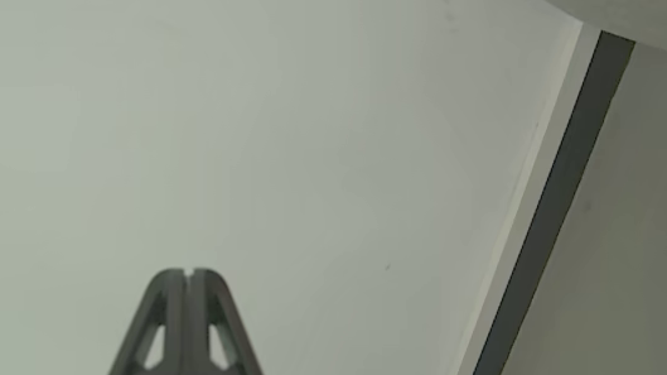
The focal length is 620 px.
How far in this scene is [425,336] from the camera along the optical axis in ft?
2.62

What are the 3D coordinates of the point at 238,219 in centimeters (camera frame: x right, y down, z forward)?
(-10.7, 3.4, 67.6)

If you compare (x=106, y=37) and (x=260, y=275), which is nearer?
(x=106, y=37)

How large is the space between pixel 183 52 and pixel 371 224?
28.3 cm

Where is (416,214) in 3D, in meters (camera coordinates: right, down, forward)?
(0.088, 0.031, 0.729)

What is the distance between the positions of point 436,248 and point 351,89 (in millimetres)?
220

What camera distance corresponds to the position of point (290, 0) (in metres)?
0.61

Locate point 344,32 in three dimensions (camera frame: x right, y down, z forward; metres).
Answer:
(0.006, -0.151, 0.634)

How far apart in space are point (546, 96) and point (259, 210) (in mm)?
324

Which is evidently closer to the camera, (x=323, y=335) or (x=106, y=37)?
(x=106, y=37)

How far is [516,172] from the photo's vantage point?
0.74 m

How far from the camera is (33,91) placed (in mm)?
573

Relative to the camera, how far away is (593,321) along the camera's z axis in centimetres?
73.9

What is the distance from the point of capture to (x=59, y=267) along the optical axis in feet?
2.11

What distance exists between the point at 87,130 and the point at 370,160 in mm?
302

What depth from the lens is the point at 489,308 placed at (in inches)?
31.32

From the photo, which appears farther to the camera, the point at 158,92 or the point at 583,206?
the point at 583,206

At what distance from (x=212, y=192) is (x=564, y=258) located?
42.7 centimetres

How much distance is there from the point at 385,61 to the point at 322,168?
0.12m

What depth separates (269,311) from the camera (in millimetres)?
730

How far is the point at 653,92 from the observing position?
2.312 feet
